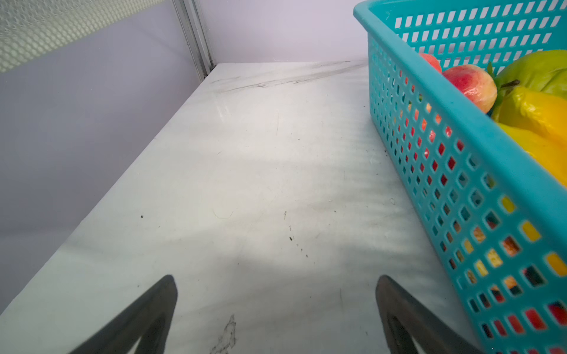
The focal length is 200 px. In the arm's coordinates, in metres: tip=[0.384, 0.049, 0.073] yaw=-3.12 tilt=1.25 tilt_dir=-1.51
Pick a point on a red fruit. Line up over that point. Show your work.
Red fruit: pixel (473, 81)
Spot straight below the gripper: (286, 317)
Offset right in the picture ≈ 0.193 m
Offset up in the picture ≈ 0.161 m
Picture right, in the arm's axes = (cos(yaw), sin(yaw)) = (cos(-3.12), sin(-3.12)) = (-1.000, -0.022)
Picture up, in the arm's axes = (-sin(yaw), cos(yaw)) = (0.022, -1.000)
Move = offset right × picture right + offset up × picture up = 0.193 × (-1.000, -0.022) + 0.161 × (0.022, -1.000) = (-0.189, -0.165) m
Target = tip + move = (0.384, 0.049) + (-0.189, -0.165) = (0.195, -0.116) m
Length of the move = √((-0.189)² + (-0.165)²) = 0.251 m
Lined up before moving (within 0.02 m)? 0.251 ≥ 0.02, so no
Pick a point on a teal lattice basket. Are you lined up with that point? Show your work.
Teal lattice basket: pixel (491, 203)
Spot straight below the gripper: (286, 317)
Offset right in the picture ≈ 0.095 m
Offset up in the picture ≈ 0.020 m
Picture right, in the arm's axes = (cos(yaw), sin(yaw)) = (cos(-3.12), sin(-3.12)) = (-1.000, -0.022)
Picture up, in the arm's axes = (-sin(yaw), cos(yaw)) = (0.022, -1.000)
Move = offset right × picture right + offset up × picture up = 0.095 × (-1.000, -0.022) + 0.020 × (0.022, -1.000) = (-0.095, -0.022) m
Target = tip + move = (0.384, 0.049) + (-0.095, -0.022) = (0.289, 0.027) m
Length of the move = √((-0.095)² + (-0.022)²) = 0.098 m
Lined up (within 0.02 m)? 0.098 ≥ 0.02, so no
